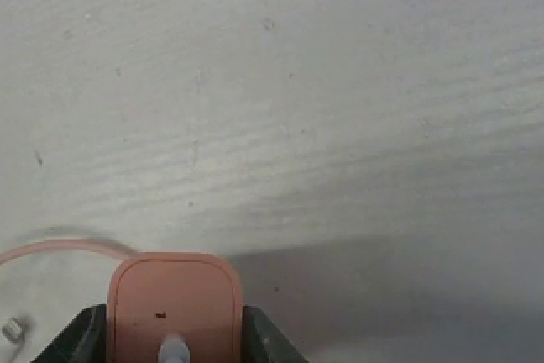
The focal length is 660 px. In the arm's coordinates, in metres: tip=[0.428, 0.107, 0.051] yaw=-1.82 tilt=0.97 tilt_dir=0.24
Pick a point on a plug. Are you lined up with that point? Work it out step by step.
Plug: pixel (172, 335)
Spot straight below the gripper: (173, 323)
Error right in the image ≈ 0.007 m
Error up in the image ≈ 0.000 m
Image right, in the arm's axes = (cos(yaw), sin(yaw)) = (cos(-1.82), sin(-1.82)) = (-0.247, -0.969)
Image up, in the arm's axes = (-sin(yaw), cos(yaw)) = (0.969, -0.247)
Move = error right * image right + error up * image up = 0.007 * (-0.247, -0.969) + 0.000 * (0.969, -0.247) = (-0.002, -0.007) m
Target = tip + move = (0.428, 0.107) + (-0.002, -0.007) = (0.426, 0.100) m
Length of the move = sqrt((-0.002)^2 + (-0.007)^2) = 0.007 m
Lined up (within 0.02 m)? 0.007 < 0.02, so yes
